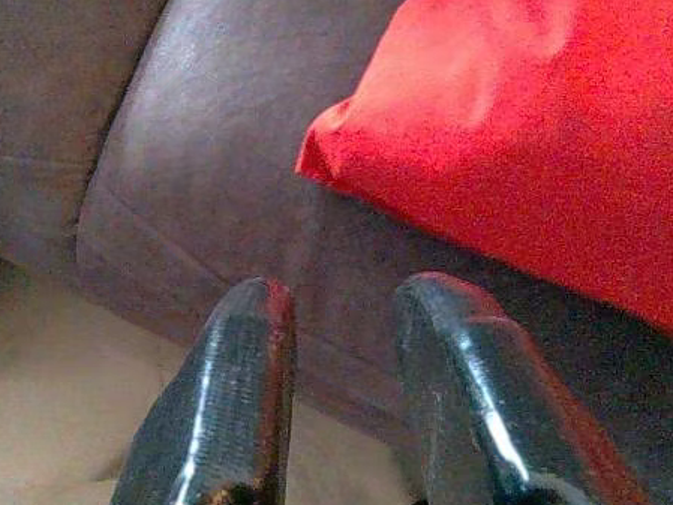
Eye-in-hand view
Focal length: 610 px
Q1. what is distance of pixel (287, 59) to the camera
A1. The camera is 28.3cm from pixel (287, 59).

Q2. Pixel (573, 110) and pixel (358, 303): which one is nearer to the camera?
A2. Should be pixel (573, 110).

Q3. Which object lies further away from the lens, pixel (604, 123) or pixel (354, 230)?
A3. The farther one is pixel (354, 230).

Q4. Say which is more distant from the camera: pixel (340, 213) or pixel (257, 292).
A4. The farther one is pixel (340, 213).

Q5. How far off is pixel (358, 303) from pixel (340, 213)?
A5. 4.1cm or so.

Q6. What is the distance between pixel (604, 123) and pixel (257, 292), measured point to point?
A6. Roughly 13.4cm in a straight line.

